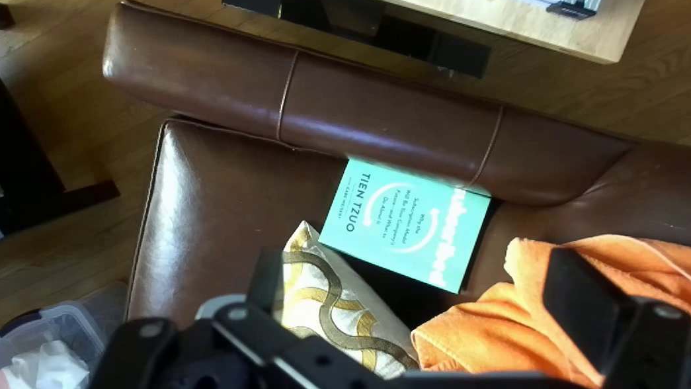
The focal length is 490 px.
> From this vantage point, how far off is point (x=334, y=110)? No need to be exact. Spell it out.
six hundred thirty-three millimetres
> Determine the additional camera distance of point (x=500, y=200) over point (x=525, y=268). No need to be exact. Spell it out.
one hundred seventy-one millimetres
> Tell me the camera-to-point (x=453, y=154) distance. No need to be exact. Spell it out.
six hundred forty-one millimetres
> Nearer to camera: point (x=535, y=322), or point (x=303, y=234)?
point (x=535, y=322)
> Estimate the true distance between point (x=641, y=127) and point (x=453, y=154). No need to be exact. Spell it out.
seven hundred ninety-nine millimetres
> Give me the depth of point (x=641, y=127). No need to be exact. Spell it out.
one thousand one hundred ninety-nine millimetres
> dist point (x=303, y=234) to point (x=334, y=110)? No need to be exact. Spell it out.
two hundred forty-five millimetres
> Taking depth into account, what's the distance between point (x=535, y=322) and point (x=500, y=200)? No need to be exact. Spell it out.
two hundred forty millimetres
